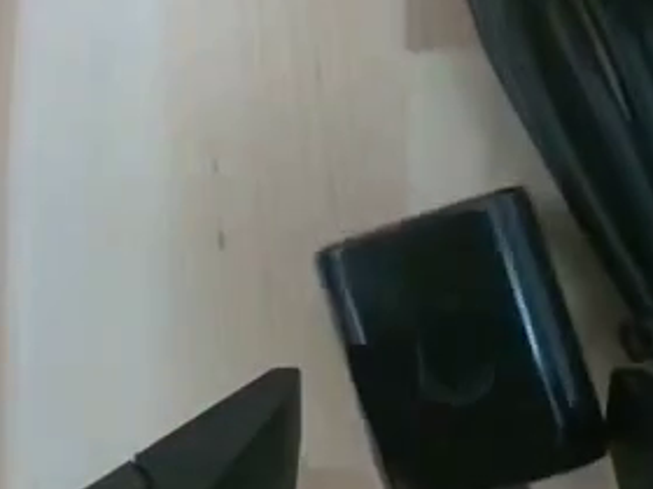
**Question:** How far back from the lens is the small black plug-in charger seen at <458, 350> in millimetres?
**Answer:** Approx. 99 millimetres.

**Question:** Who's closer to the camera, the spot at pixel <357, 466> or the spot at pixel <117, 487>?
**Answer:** The spot at pixel <117, 487>.

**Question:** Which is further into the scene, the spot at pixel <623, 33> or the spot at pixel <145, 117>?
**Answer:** The spot at pixel <145, 117>.

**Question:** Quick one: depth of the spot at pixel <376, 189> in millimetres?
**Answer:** Approx. 132 millimetres.

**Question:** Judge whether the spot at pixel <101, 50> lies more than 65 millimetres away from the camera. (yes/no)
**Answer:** Yes.

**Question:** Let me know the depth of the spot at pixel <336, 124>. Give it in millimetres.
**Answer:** Approx. 134 millimetres.

